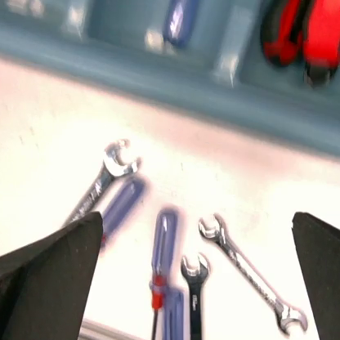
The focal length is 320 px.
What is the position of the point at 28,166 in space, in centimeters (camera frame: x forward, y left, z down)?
(34.1, 14.4, -0.4)

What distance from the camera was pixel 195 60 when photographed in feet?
0.871

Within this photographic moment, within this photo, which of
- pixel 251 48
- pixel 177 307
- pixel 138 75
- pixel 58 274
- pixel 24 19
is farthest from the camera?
pixel 177 307

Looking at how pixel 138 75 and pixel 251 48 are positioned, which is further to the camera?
pixel 251 48

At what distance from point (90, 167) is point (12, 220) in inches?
4.40

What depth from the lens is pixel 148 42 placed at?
0.892ft

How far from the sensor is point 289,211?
0.288m

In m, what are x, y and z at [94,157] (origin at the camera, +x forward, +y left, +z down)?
(0.322, 0.073, -0.012)

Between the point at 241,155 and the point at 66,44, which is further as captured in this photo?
the point at 241,155

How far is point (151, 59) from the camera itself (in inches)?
9.73

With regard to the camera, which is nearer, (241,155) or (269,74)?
(269,74)

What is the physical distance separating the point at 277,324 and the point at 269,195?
5.24 inches

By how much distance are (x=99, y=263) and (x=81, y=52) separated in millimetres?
217

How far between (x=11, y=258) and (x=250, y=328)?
28.7cm

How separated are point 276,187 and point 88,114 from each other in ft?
0.623

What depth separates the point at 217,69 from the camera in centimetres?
22.8

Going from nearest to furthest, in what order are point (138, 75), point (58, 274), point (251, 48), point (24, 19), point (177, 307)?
point (58, 274), point (138, 75), point (251, 48), point (24, 19), point (177, 307)

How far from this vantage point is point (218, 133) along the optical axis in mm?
290

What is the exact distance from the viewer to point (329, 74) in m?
0.233

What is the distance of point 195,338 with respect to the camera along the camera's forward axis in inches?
12.95

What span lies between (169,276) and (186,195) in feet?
0.282

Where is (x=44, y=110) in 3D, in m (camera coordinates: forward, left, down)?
(0.325, 0.122, -0.059)

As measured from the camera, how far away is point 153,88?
204 mm
